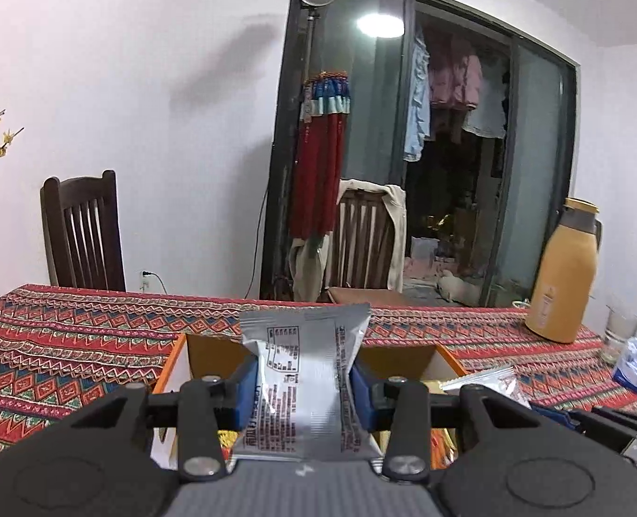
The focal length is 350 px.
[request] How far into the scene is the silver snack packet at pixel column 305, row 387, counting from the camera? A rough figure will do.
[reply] about 5 in
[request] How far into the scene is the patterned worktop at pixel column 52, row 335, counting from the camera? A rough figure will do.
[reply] about 17 in
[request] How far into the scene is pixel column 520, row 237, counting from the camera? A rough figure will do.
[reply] about 94 in
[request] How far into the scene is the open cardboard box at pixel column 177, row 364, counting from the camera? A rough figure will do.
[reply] about 13 in
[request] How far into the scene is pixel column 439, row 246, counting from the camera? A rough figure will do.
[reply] about 154 in
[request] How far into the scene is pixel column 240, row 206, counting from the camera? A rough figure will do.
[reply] about 74 in
